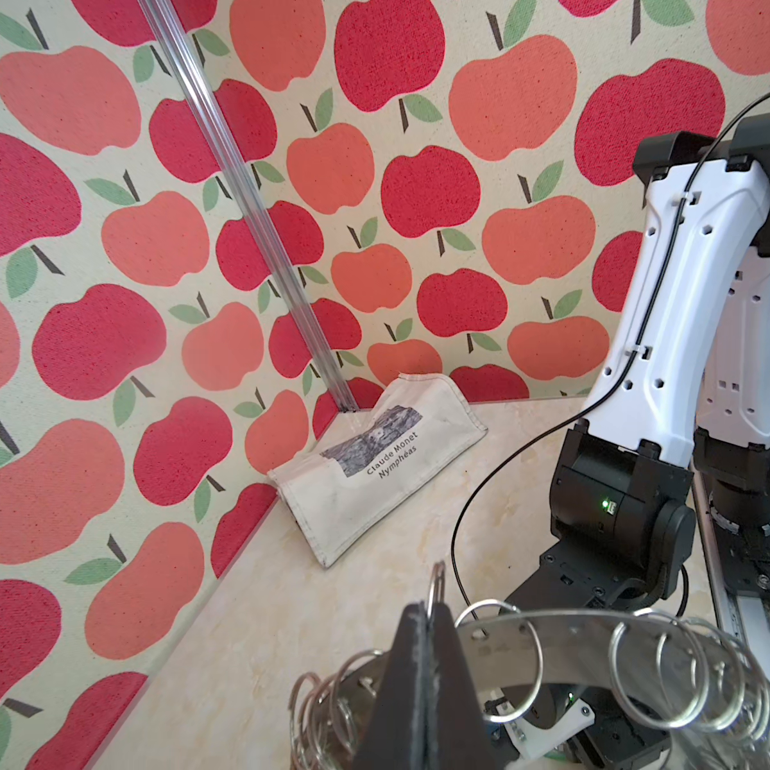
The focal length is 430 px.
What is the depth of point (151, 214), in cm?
72.3
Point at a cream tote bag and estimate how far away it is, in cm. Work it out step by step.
Pixel: (384, 466)
Edge pixels: (297, 522), (458, 388)
Apparent span = sqrt((458 - 297)^2 + (522 - 388)^2) = 209 px
Physical span ≈ 35.3 cm
Distance from the camera = focal length * physical span / apparent span = 430 * 35.3 / 209 = 72.6 cm
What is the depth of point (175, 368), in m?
0.736
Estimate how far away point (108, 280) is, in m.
0.657
